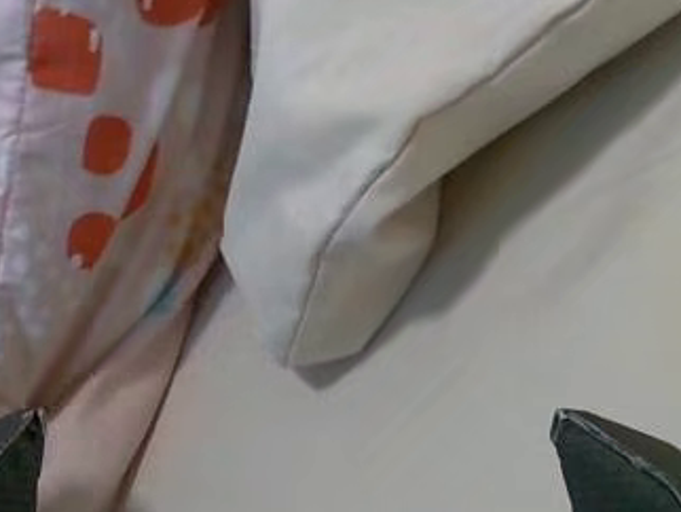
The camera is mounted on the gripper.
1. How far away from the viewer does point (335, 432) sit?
11.0 in.
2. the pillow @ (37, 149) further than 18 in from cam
No.
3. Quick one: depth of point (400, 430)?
10.3 in.
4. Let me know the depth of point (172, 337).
13.4 in.
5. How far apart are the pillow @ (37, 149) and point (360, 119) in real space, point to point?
4.5 in.
